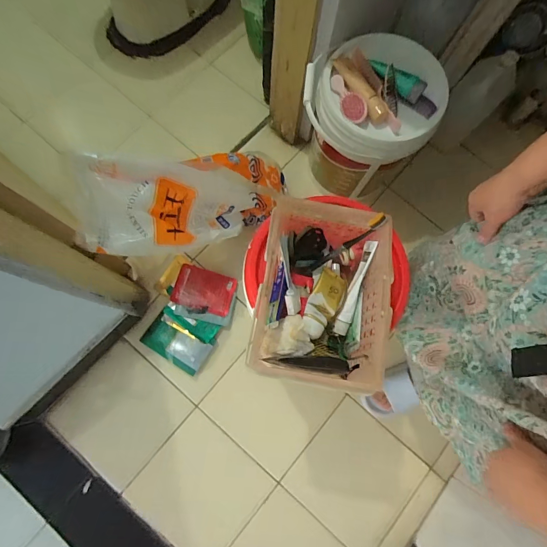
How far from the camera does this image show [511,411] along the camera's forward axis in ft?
1.400

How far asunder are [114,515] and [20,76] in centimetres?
166.9

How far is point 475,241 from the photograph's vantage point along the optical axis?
1.707 ft

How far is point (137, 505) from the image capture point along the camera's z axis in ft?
3.040

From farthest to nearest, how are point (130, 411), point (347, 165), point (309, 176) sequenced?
point (309, 176)
point (130, 411)
point (347, 165)

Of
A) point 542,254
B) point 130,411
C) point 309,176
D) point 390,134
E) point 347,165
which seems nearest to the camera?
point 542,254

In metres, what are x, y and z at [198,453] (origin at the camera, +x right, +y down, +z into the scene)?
(-0.208, 0.497, 0.962)

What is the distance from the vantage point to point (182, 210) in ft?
2.762

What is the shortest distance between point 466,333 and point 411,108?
537 millimetres

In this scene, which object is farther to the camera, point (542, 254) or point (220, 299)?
point (220, 299)

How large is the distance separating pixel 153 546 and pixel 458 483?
32.38 inches

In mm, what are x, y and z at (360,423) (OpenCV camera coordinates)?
(251, 430, 1002)

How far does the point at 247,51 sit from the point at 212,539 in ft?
5.233

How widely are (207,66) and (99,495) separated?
148.6 cm

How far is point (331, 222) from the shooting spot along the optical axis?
56.2cm

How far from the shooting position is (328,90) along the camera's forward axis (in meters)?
0.827

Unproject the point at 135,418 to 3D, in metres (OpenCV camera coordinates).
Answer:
(-0.402, 0.424, 1.017)

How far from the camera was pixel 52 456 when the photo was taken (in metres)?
0.939

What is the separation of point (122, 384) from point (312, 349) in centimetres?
72.4

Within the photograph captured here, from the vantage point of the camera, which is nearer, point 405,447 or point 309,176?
point 405,447

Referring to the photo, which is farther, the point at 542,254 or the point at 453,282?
the point at 453,282

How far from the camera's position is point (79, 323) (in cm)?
88.9

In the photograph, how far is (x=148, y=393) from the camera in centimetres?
103.6
